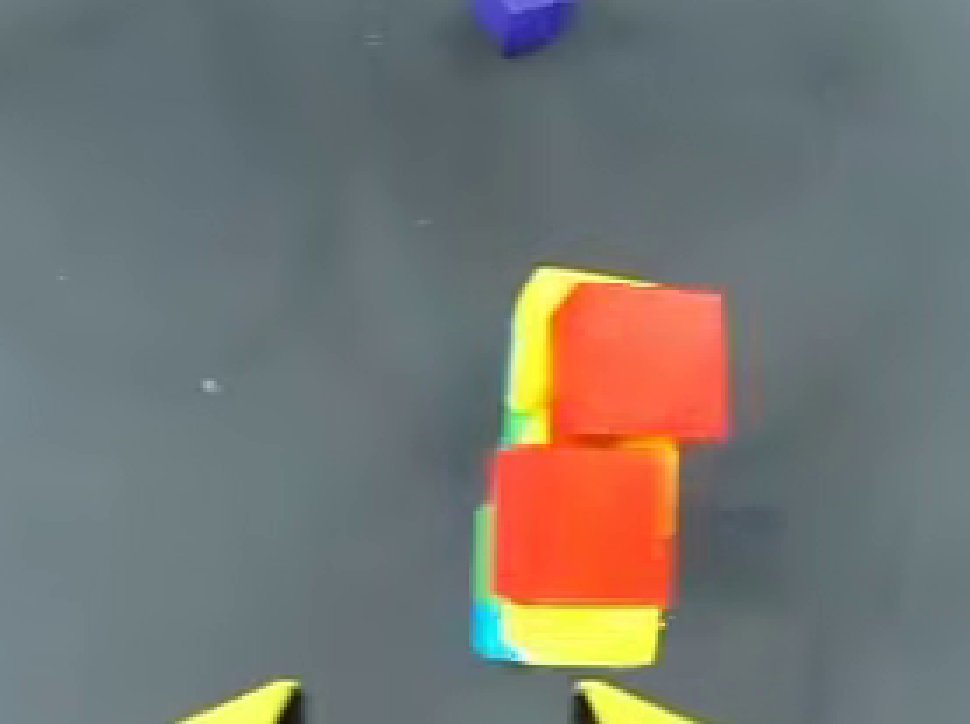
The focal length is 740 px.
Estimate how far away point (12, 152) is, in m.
0.242
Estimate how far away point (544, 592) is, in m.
0.146
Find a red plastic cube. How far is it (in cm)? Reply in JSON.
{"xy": [639, 355], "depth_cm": 13.5}
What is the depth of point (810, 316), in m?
0.271
